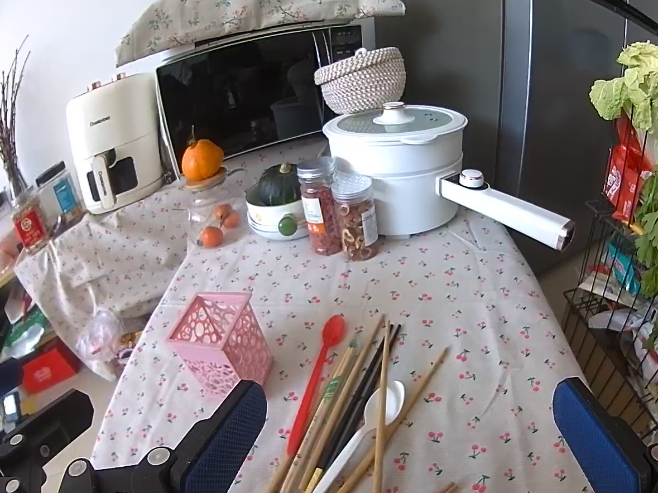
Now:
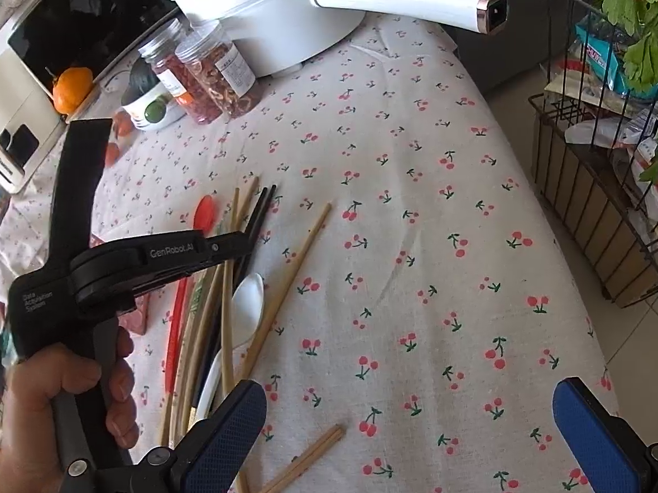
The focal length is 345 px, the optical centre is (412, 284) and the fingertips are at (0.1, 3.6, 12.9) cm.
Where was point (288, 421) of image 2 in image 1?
[413, 485]
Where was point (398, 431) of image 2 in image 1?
[500, 489]
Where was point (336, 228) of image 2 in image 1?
[451, 365]
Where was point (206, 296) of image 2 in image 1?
[341, 389]
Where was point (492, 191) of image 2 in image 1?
[553, 354]
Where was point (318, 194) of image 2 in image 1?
[436, 339]
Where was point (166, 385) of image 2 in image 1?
[288, 449]
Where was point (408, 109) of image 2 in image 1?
[496, 293]
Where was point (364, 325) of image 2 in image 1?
[475, 426]
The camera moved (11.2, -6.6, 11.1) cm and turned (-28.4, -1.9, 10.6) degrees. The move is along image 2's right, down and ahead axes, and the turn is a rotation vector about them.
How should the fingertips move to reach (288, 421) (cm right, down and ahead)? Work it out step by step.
Match in image 1: (413, 485)
Lens distortion: too large to triangulate
Estimated depth ≈ 20.4 cm
Right of the camera ≈ -8.1 cm
Down from the camera ≈ 9.1 cm
From the fingertips = (right, down, depth) − fingertips = (-8.1, 9.1, 20.4) − (0.1, 3.6, 12.9) = (-8.2, 5.5, 7.5) cm
Between the fingers? no
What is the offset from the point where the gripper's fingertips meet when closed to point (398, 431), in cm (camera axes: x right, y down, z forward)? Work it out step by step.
Match in image 1: (500, 489)
Lens distortion: too large to triangulate
Estimated depth ≈ 18.9 cm
Right of the camera ≈ -0.8 cm
Down from the camera ≈ 8.6 cm
From the fingertips = (right, down, depth) − fingertips = (-0.8, 8.6, 18.9) − (0.1, 3.6, 12.9) = (-0.9, 5.0, 6.0) cm
Between the fingers? no
